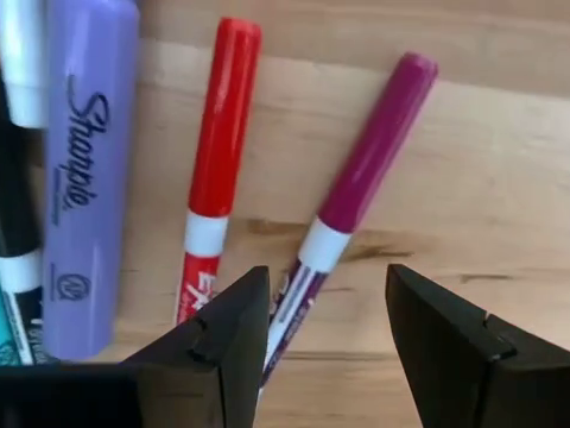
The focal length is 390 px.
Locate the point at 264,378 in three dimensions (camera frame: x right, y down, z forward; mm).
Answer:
(-7, 56, 131)

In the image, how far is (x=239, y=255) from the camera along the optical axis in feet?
0.382

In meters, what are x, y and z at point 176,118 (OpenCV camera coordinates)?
(-0.028, -0.025, 0.100)

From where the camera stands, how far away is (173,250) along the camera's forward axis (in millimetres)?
116

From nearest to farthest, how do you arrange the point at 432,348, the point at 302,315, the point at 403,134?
the point at 432,348 < the point at 403,134 < the point at 302,315

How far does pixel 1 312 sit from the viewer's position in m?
0.108

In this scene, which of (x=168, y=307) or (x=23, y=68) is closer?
(x=23, y=68)

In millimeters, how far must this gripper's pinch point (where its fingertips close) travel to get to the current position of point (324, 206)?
20

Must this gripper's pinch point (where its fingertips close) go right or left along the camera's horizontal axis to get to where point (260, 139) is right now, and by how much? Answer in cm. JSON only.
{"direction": "left", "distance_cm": 2.0}

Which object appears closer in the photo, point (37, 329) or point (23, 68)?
point (23, 68)

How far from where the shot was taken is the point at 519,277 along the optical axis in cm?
12.1

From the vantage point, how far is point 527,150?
0.104 meters

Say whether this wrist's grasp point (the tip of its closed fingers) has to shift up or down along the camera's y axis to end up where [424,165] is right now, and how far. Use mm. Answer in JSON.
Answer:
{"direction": "up", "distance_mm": 31}

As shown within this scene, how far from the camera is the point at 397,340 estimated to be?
3.79 inches

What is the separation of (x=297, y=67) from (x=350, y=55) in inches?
0.53

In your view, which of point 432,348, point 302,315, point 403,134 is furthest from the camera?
point 302,315

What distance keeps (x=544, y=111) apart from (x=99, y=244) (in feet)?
0.394

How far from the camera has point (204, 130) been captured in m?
0.092

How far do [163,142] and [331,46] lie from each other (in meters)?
0.049

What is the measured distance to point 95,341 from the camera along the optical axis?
10.9 cm

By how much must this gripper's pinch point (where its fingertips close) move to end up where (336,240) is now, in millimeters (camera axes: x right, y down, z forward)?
(1, -11, -1)

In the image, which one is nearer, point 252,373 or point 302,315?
point 252,373

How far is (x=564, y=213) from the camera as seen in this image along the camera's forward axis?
0.368 feet

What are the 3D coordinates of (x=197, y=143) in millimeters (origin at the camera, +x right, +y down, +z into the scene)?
(-21, -17, 95)

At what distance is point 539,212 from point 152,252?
116mm

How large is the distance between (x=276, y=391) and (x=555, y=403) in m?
0.109

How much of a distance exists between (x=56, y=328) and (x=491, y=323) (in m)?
0.105
